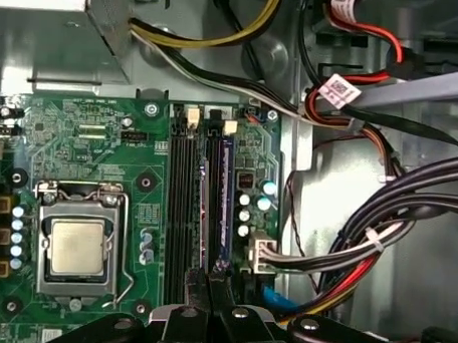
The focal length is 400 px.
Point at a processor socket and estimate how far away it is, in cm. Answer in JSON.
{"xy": [79, 246], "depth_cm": 22.7}
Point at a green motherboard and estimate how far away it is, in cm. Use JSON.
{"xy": [94, 134], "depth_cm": 23.4}
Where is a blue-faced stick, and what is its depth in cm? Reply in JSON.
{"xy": [225, 176], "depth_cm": 22.1}
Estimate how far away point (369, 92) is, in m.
0.165
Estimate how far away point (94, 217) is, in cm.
22.9
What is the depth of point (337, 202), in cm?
26.0
